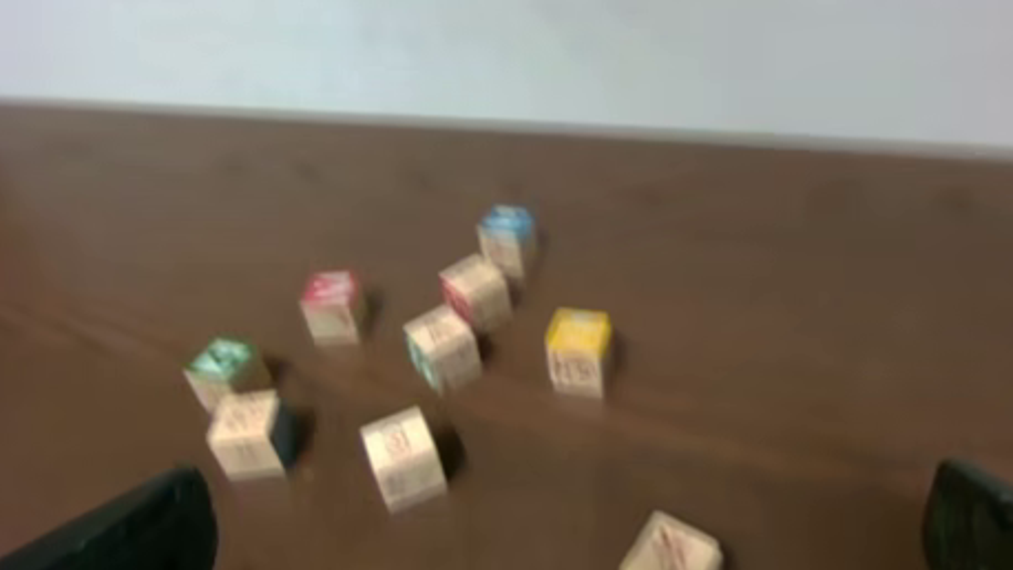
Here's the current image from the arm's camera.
Suppose the cream cube at [441, 341] and the small alphabet block at [673, 566] switched positions. On which side of the cream cube at [441, 341] would the small alphabet block at [673, 566] then be, right or left?
left
In the camera image, is it false that the small alphabet block at [673, 566] isn't on the cream cube at [441, 341]'s right?
yes
